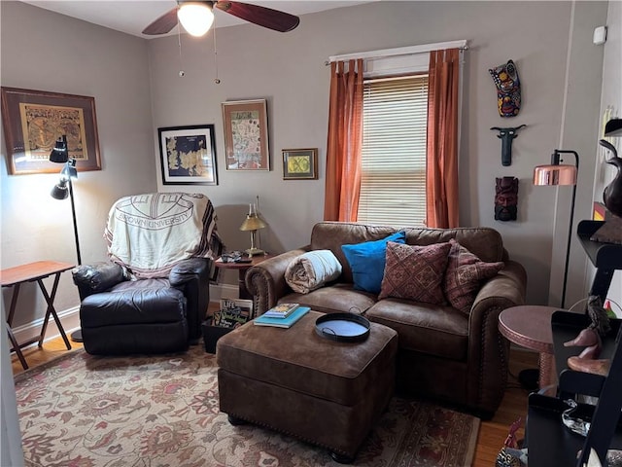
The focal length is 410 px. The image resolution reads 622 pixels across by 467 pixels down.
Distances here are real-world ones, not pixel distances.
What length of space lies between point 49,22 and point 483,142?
3.55 meters

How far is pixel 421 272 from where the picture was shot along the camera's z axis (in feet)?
8.66

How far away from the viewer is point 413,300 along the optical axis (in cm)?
266

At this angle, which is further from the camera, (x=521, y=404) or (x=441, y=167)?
(x=441, y=167)

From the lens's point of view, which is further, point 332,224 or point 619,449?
point 332,224

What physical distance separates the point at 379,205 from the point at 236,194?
4.78 ft

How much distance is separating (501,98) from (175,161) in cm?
311

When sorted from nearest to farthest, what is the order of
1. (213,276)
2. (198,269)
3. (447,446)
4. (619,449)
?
(619,449)
(447,446)
(198,269)
(213,276)

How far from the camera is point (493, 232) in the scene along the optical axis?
111 inches

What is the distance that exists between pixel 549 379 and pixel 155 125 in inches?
162

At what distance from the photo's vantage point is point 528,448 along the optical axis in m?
1.00

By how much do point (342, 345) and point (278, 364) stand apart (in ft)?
1.07

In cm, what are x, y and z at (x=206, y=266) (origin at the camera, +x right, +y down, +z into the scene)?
(-84, 26, 332)

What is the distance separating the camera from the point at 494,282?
7.89ft

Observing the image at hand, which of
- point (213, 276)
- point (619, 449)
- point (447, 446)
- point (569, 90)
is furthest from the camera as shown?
point (213, 276)

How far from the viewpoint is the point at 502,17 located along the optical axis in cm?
288

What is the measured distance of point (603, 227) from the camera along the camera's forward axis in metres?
1.08

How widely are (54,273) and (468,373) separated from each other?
2926mm

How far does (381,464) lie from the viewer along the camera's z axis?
6.43ft

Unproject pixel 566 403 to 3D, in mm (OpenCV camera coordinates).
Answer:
(665, 442, 1080)

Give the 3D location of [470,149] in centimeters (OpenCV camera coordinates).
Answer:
(120, -63, 310)

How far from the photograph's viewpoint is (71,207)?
11.7 ft

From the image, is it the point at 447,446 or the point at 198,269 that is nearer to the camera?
the point at 447,446
